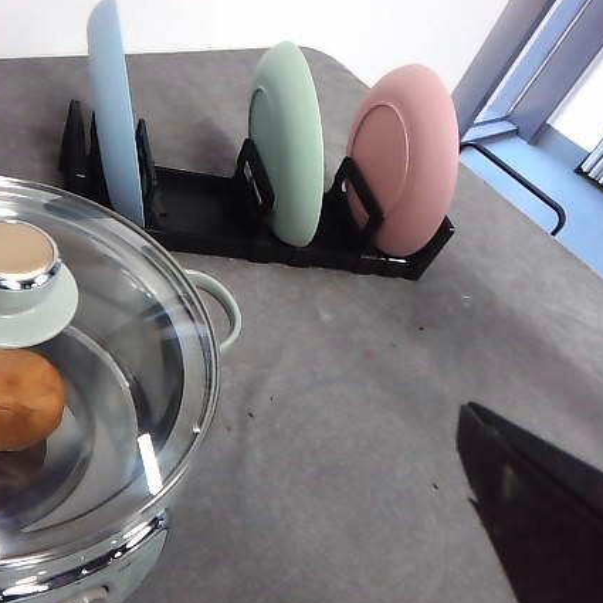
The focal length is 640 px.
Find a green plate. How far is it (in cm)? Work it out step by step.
Position in the image: (285, 121)
Edge pixels: (274, 46), (299, 245)
Size in the image = sqrt((299 - 274)^2 + (245 - 46)^2) = 201 px
Physical size: about 19.4 cm
Distance = focal length * physical size / size in the image = 640 * 19.4 / 201 = 61.8 cm
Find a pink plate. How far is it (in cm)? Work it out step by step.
Position in the image: (402, 145)
Edge pixels: (385, 76), (432, 235)
Size in the image = sqrt((432 - 385)^2 + (235 - 76)^2) = 166 px
Physical size: about 17.6 cm
Distance = focal length * physical size / size in the image = 640 * 17.6 / 166 = 67.9 cm
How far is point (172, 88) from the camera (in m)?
0.880
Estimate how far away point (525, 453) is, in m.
0.090
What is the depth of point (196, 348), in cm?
38.3
